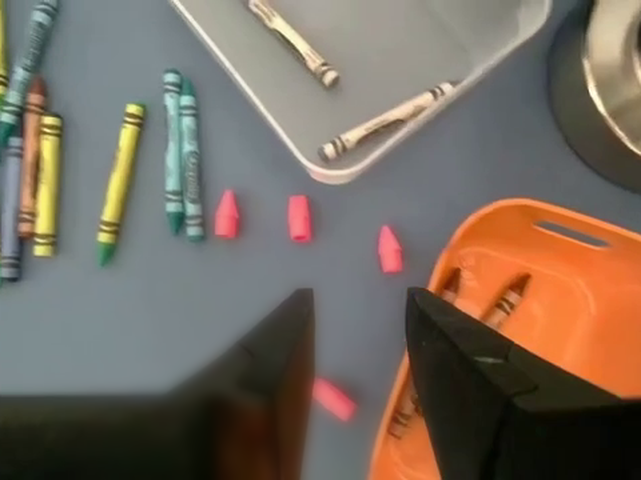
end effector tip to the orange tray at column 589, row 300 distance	17.2 cm.
